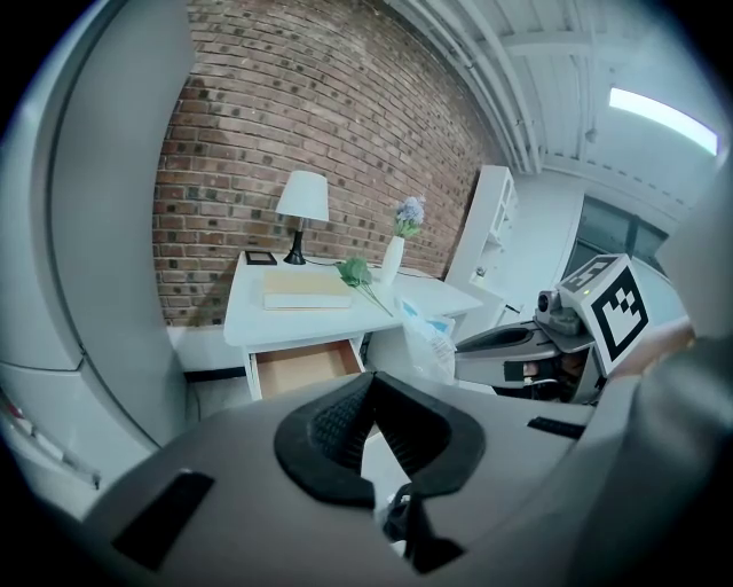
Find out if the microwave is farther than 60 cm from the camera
I can't find the microwave in this picture.
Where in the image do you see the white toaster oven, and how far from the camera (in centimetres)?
There isn't a white toaster oven in this view.
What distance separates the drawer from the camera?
approx. 50.6 cm
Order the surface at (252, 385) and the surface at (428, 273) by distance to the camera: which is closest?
the surface at (252, 385)
